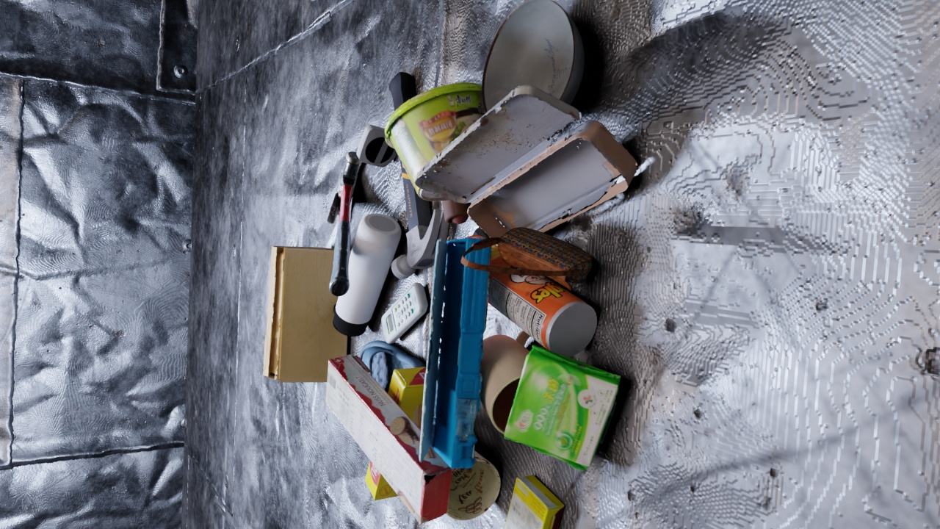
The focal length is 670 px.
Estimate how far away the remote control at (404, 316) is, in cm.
104.2
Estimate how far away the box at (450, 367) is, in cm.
74.5
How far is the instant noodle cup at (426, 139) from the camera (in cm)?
82.8
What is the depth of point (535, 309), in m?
0.736
